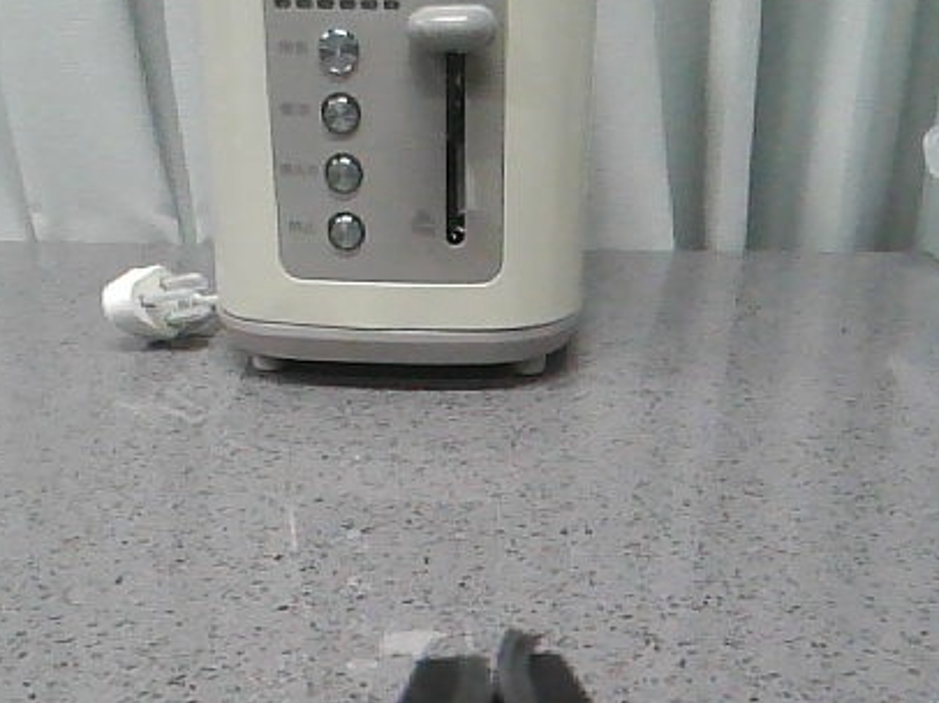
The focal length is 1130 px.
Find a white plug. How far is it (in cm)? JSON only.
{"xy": [153, 301], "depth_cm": 48.1}
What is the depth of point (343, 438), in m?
0.40
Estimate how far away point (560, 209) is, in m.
0.43
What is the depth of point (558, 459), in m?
0.39
